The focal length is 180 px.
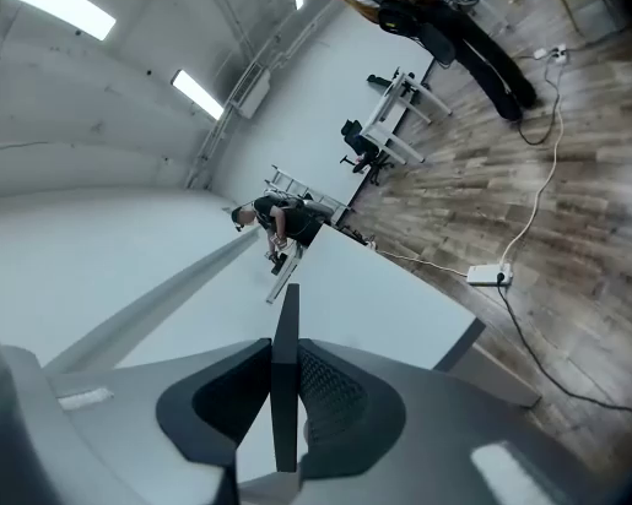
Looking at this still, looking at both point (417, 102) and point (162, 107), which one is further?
point (417, 102)

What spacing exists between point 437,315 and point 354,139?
3.367 meters

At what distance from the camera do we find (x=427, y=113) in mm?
2279

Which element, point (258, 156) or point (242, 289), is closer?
point (242, 289)

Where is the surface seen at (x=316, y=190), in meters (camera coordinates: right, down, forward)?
(0.016, -1.239, 3.624)

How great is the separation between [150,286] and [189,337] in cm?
41.9

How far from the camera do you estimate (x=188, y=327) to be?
98.4 cm

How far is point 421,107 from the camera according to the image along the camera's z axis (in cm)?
264.2

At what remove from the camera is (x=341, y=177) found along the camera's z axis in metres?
3.685

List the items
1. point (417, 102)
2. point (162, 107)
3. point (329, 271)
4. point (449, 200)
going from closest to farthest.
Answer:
point (329, 271)
point (449, 200)
point (162, 107)
point (417, 102)

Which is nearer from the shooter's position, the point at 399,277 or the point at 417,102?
the point at 399,277

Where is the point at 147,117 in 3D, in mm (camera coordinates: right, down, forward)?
(-2098, -1809, 1489)

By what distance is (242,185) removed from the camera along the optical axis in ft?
12.032

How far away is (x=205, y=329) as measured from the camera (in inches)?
41.95

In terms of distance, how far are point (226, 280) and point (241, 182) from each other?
276.3cm

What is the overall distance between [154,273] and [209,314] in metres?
0.499

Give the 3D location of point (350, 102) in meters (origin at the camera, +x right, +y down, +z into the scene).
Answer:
(0.804, -3.110, 3.282)

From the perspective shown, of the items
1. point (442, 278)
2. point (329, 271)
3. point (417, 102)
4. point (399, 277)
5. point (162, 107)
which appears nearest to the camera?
point (399, 277)

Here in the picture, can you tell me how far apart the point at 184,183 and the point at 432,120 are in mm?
4110

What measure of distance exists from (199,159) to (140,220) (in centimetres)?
198.4

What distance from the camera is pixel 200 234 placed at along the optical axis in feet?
6.036

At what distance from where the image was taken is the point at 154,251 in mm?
1157

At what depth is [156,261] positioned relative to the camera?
1.090 metres
